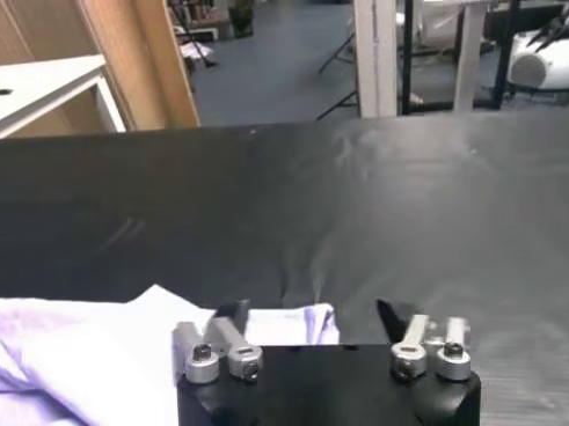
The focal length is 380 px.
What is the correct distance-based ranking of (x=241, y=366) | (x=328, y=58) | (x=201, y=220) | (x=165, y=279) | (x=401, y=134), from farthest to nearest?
1. (x=328, y=58)
2. (x=401, y=134)
3. (x=201, y=220)
4. (x=165, y=279)
5. (x=241, y=366)

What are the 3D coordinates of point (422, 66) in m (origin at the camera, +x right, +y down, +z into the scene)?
(1.096, -1.162, 3.002)

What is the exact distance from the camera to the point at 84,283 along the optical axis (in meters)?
0.348

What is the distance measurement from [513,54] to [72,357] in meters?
2.756

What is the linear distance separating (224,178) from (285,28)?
16.162 ft

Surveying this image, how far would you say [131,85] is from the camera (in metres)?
2.095

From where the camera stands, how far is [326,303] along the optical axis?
0.263 metres

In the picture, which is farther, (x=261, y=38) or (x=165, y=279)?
(x=261, y=38)

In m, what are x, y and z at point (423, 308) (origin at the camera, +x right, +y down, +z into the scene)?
(0.100, 0.068, 0.268)

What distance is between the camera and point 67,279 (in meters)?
0.356

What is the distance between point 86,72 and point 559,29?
1896 millimetres

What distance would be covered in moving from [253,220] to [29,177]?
0.364 meters

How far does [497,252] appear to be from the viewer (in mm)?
297

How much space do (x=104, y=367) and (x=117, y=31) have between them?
2151 millimetres

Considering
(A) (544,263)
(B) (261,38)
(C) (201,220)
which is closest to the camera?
(A) (544,263)

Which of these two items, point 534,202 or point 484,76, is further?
point 484,76

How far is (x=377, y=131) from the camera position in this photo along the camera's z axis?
49.1cm

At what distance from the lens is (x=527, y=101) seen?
2.240 m

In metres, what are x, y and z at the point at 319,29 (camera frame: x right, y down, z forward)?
(0.413, -2.165, 4.513)

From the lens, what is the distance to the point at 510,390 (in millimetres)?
212

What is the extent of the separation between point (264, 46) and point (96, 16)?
2653 millimetres

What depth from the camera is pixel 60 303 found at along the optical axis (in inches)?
12.18

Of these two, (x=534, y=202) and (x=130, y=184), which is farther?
(x=130, y=184)
